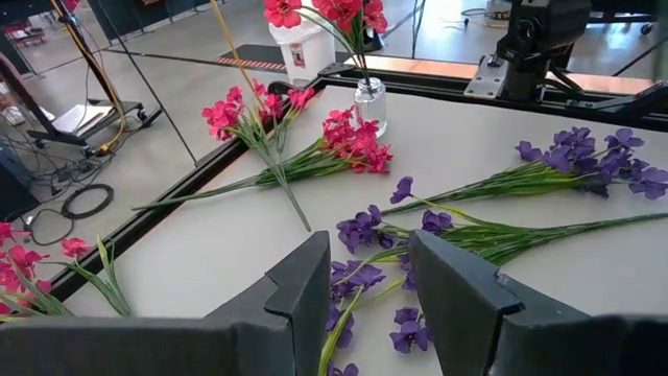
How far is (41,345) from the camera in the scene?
0.036m

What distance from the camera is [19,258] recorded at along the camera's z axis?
335 millimetres

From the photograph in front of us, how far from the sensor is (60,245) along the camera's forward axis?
5.654 feet

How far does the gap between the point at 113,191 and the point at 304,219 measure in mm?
2088

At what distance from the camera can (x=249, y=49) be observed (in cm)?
355.3

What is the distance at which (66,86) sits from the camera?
328.1 cm

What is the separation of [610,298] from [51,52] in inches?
205.02

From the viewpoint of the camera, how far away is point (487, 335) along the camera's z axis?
6.2 cm

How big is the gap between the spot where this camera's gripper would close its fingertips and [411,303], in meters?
0.230

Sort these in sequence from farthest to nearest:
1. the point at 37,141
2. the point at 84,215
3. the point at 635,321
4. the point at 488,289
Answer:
the point at 37,141
the point at 84,215
the point at 488,289
the point at 635,321

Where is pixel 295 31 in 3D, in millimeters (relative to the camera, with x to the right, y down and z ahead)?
(-271, -1057, 2237)

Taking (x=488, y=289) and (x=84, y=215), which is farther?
(x=84, y=215)

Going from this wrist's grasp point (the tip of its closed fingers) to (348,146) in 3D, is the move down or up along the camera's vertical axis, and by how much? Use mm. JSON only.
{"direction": "up", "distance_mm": 81}

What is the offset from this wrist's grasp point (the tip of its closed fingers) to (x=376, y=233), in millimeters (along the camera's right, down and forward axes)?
(33, 27, 261)

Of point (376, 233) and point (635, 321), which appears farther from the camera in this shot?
point (376, 233)

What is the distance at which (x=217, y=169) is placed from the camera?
509mm

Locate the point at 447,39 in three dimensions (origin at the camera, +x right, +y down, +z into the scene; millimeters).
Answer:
(1032, -1418, 3139)

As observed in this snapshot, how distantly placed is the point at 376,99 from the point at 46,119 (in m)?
2.897

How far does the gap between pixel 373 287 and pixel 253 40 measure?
398.2 cm

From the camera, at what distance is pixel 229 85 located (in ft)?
9.847

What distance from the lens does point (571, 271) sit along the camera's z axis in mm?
318

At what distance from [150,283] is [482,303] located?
39.7 cm

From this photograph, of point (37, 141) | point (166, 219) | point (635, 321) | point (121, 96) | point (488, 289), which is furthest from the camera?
point (121, 96)

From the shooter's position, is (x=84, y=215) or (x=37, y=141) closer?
(x=84, y=215)

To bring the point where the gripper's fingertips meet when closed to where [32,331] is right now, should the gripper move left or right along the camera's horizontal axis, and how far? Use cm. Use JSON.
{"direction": "left", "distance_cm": 4.2}

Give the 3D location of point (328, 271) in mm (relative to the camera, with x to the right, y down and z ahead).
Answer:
(-2, 23, 97)

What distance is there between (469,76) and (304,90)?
311 millimetres
